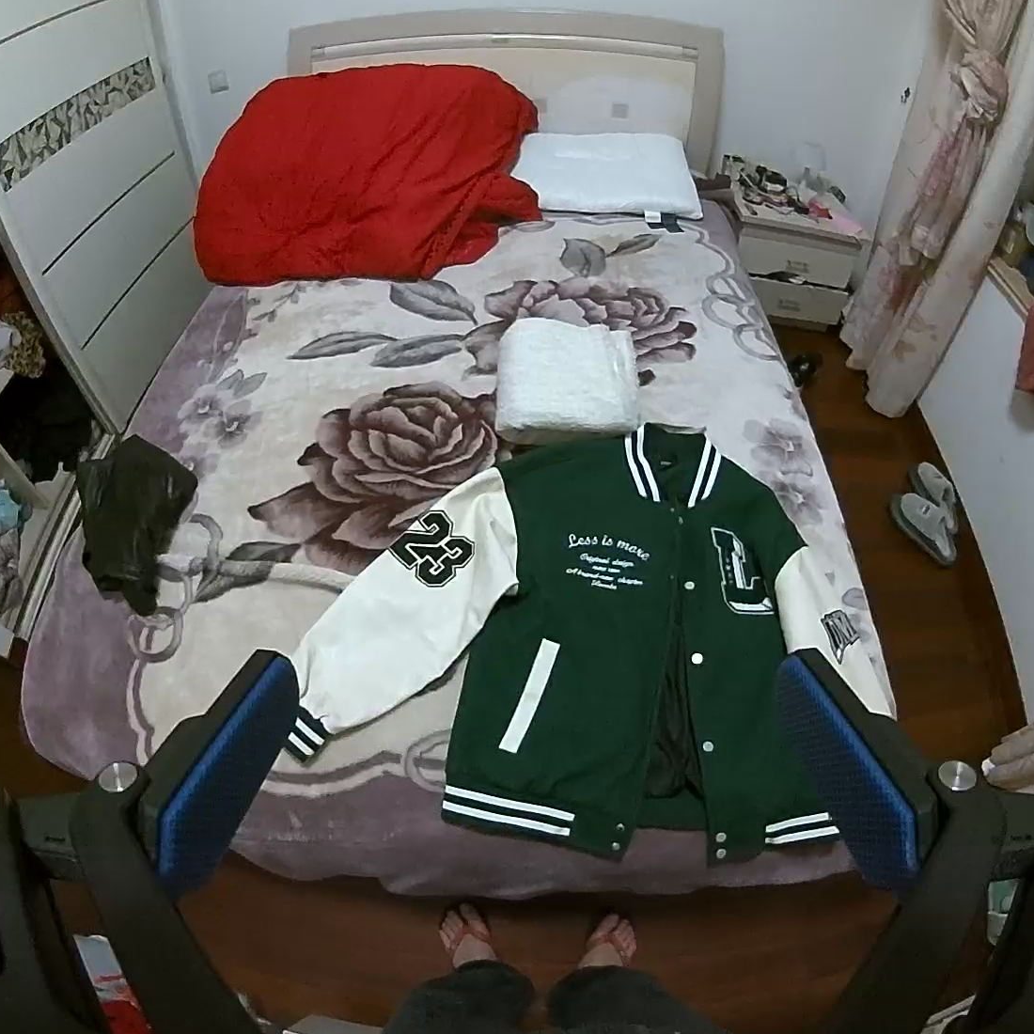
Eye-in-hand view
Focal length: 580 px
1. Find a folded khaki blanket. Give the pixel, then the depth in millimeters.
No folded khaki blanket in view, so I can't say.
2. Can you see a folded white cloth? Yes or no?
Yes
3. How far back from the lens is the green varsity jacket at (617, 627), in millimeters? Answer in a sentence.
I'd estimate 770 millimeters.
